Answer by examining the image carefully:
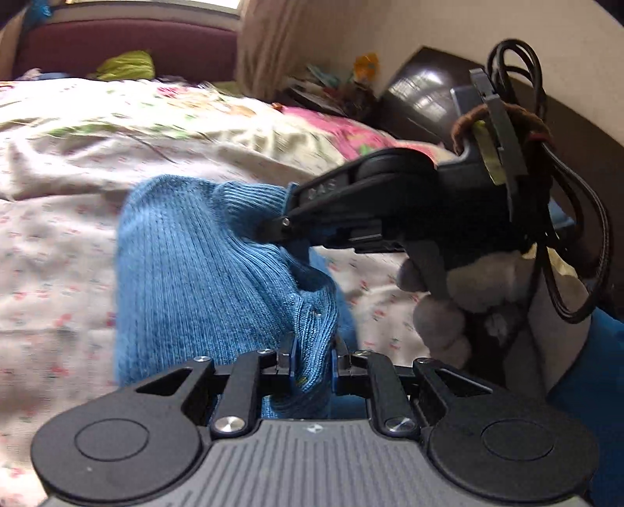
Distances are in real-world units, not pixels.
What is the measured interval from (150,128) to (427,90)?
117.3 cm

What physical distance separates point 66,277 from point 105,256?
0.044 metres

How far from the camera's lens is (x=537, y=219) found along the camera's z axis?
0.349 feet

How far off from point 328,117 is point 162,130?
2.564 ft

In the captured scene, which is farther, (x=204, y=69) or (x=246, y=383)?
(x=204, y=69)

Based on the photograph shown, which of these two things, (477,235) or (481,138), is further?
(477,235)

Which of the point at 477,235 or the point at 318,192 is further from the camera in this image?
the point at 318,192

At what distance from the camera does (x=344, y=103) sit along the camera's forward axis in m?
1.331

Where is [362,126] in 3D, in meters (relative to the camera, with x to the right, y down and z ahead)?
(0.192, -0.586, 1.069)

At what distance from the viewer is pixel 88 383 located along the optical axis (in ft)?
0.453

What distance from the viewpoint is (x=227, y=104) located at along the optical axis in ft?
2.444

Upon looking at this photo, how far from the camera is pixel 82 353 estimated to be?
14.9cm

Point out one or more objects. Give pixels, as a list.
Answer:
- blue ribbed knit garment [187,265]
- floral bed sheet [59,242]

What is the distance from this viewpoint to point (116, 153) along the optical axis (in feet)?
1.102

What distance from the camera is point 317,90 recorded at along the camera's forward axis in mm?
1482

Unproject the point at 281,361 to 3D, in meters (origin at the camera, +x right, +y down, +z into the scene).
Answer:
(-0.012, 0.034, 0.105)

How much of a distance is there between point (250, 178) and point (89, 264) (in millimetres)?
292

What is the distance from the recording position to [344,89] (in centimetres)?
131.9
